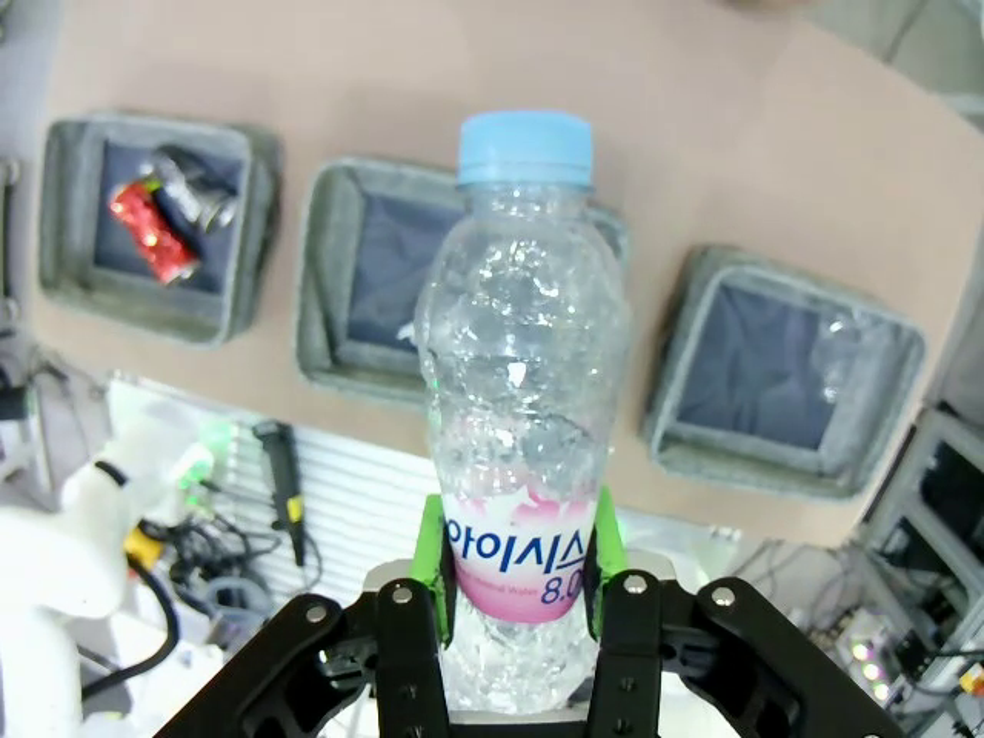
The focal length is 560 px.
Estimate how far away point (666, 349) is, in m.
0.567
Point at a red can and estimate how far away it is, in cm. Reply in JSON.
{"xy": [172, 262], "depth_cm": 52.6}
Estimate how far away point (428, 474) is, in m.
0.816
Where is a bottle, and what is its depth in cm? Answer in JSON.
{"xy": [520, 329], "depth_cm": 10.3}
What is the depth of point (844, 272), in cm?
53.7
